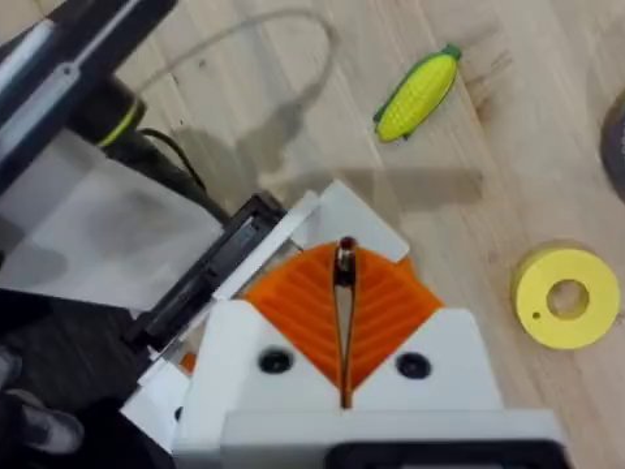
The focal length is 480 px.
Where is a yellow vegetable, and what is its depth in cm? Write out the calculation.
Pixel: (419, 90)
Endpoints: (383, 141), (455, 47)
Apparent size = sqrt((455 - 383)^2 + (141 - 47)^2) = 118 px
Real size: about 9.3 cm
Depth = focal length * real size / apparent size = 480 * 9.3 / 118 = 37.8 cm
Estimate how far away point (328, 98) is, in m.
0.415
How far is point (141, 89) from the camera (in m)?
0.420
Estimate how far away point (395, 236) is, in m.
0.248
